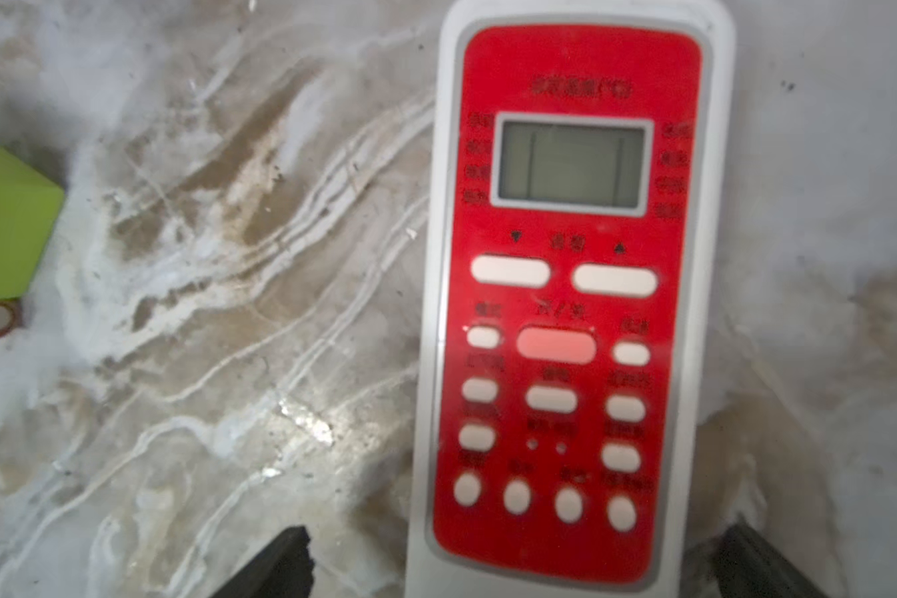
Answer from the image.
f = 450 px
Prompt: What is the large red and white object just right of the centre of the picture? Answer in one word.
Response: Remote

Prompt: Need the left-right offset of the remote control at pixel x=570, y=315 wrt the fingertips. Use m. Positive means right.
Response: 0.011

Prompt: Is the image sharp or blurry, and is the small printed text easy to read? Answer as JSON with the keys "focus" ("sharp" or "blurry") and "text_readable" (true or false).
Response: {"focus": "blurry", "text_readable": false}

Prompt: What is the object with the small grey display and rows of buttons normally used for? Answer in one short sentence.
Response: It is used to control an appliance from a distance.

